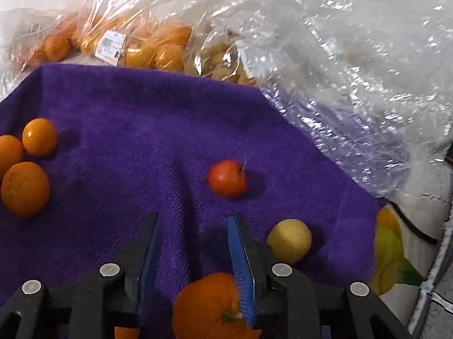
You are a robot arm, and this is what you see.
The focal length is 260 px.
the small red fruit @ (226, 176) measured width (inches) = 0.9
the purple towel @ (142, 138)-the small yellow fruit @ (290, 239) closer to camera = small yellow fruit
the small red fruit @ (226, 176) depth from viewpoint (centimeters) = 15.5
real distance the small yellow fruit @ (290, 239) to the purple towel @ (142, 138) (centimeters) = 13.4
